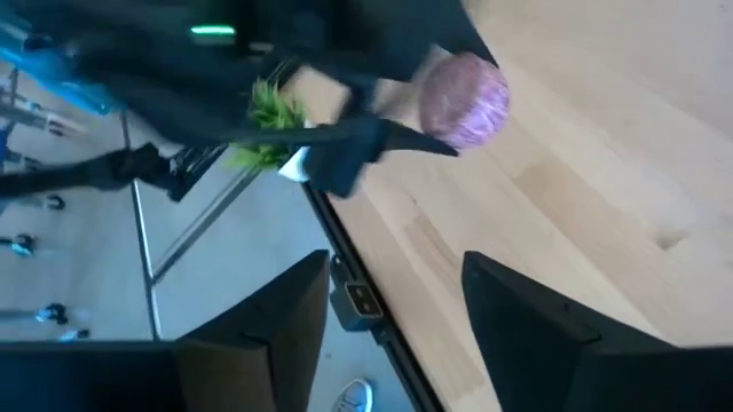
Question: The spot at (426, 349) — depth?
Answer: ~38.3 centimeters.

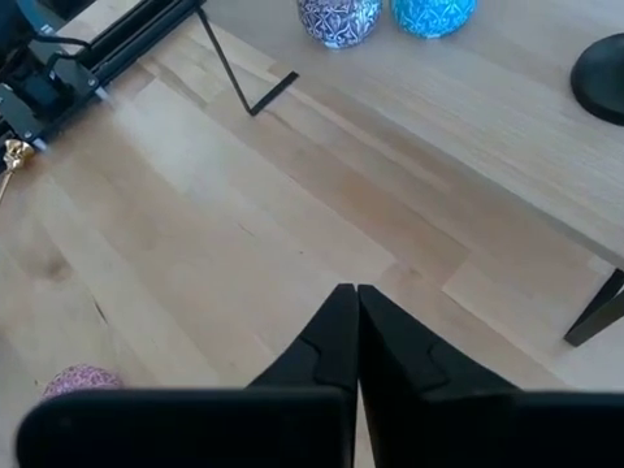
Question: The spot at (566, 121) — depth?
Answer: ~24.8 centimeters.

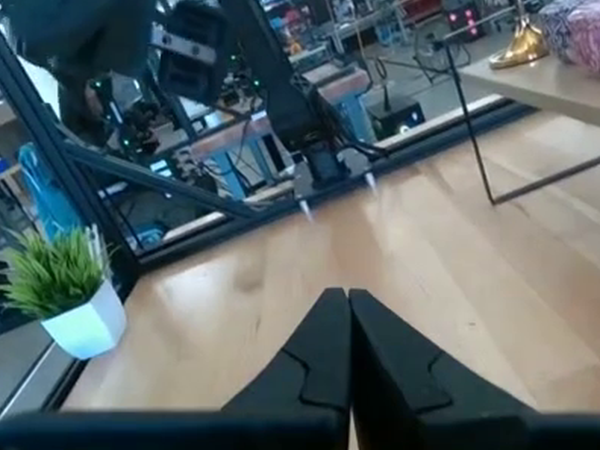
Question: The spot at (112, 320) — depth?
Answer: ~59.8 centimeters.

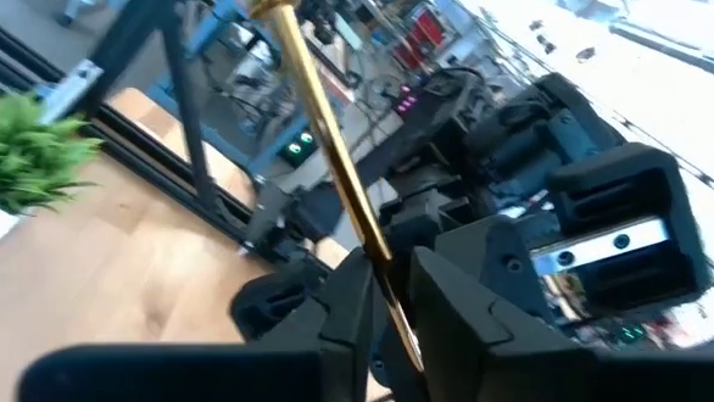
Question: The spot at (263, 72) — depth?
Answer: ~292.8 centimeters.

